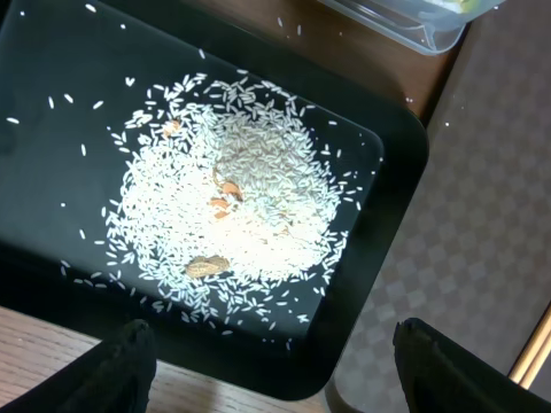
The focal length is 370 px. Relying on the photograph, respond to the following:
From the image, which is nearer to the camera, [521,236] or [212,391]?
[212,391]

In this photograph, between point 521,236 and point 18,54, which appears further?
point 521,236

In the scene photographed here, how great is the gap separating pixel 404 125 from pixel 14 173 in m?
0.239

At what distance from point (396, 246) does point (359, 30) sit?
14.8 centimetres

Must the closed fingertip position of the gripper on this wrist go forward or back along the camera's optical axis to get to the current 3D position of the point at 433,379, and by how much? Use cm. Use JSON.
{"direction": "back", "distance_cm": 2.0}

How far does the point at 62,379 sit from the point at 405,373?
76 millimetres

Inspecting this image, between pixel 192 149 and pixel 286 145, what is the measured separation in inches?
2.37

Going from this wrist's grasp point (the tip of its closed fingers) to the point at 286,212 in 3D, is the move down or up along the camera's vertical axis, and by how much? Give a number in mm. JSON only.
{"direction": "up", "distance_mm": 30}

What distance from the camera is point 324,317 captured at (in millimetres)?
255

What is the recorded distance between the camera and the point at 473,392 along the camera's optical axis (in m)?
0.061

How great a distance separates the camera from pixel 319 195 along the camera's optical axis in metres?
0.249

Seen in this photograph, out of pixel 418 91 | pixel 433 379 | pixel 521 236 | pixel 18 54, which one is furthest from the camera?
pixel 521 236

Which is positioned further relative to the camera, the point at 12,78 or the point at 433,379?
the point at 12,78

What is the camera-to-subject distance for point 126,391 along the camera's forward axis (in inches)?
3.14

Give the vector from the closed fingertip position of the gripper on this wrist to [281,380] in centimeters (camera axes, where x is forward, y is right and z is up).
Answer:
(14.0, 0.6, -7.6)

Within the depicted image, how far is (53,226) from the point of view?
229mm

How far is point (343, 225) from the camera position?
10.05 inches

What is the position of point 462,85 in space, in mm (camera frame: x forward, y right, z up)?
(257, 129, 84)

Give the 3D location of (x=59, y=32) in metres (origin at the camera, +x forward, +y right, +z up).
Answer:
(0.219, -0.129, 0.104)

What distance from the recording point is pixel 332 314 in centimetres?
25.1

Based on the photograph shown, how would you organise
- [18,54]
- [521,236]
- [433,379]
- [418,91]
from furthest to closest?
[521,236], [418,91], [18,54], [433,379]

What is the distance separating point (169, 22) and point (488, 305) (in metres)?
0.293

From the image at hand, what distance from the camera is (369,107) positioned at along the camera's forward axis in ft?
0.754

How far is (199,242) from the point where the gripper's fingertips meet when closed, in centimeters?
15.4

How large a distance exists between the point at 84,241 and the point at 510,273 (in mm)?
299

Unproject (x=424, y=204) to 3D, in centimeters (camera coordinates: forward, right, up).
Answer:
(26.1, 10.4, 0.1)

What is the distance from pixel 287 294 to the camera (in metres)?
0.254
